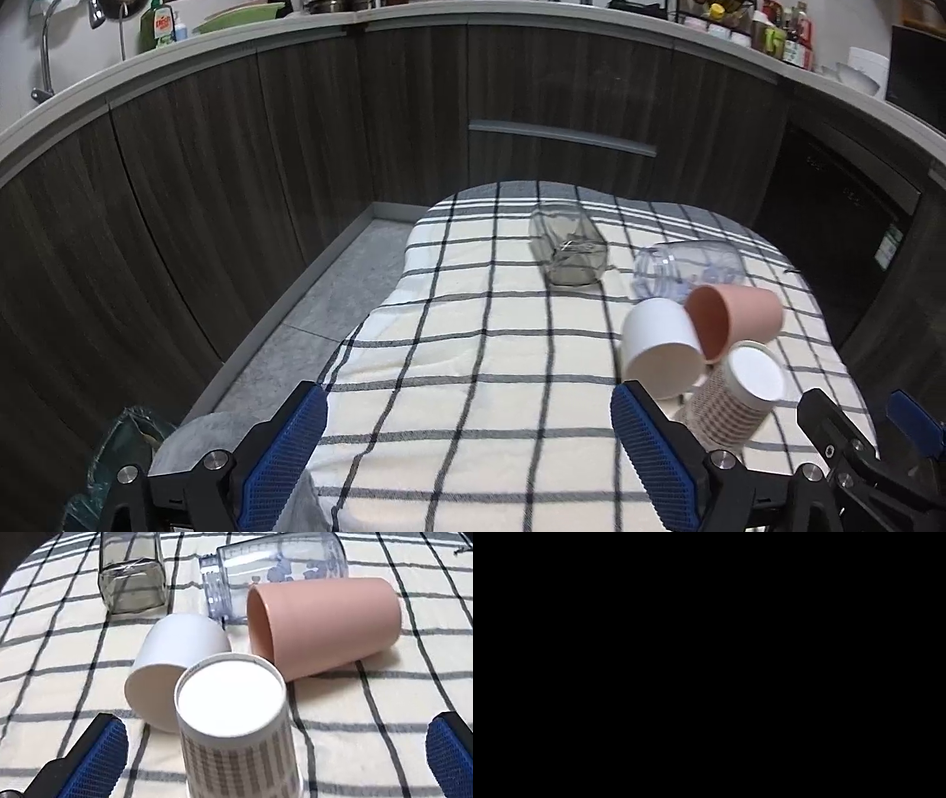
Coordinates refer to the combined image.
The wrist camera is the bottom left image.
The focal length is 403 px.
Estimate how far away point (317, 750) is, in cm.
25.2
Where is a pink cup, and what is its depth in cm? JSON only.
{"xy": [326, 625], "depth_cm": 26.9}
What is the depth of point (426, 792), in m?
0.222
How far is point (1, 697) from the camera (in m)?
0.276
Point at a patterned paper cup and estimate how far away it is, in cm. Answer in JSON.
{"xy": [240, 746], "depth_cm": 16.1}
